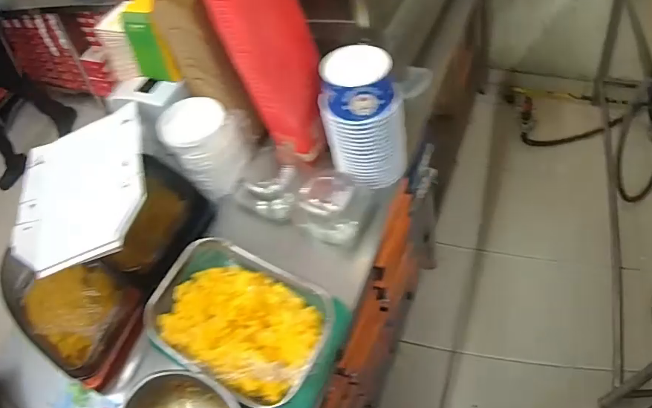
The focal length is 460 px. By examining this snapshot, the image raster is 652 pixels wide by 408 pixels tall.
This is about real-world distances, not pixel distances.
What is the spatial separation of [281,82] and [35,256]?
0.517 meters

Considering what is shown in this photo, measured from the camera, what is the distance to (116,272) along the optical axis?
0.774 meters

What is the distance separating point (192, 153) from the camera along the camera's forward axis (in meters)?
0.820

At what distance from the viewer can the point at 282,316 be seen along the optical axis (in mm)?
698

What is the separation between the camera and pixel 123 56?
88.2 cm

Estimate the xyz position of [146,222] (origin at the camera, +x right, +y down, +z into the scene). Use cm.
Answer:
(-33.7, 4.7, 81.2)

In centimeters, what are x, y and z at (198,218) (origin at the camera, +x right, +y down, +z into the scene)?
(-23.9, 3.3, 83.7)

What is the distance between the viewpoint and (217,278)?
29.20 inches

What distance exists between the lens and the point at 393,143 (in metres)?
0.788

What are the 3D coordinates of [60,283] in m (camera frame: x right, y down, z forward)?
(-0.521, 0.175, 0.775)

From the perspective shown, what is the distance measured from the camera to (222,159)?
0.829m

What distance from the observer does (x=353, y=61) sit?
2.241 ft

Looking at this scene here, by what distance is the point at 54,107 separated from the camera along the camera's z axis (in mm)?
2355

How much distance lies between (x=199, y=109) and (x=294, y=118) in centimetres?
18.4

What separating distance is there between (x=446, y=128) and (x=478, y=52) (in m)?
0.393
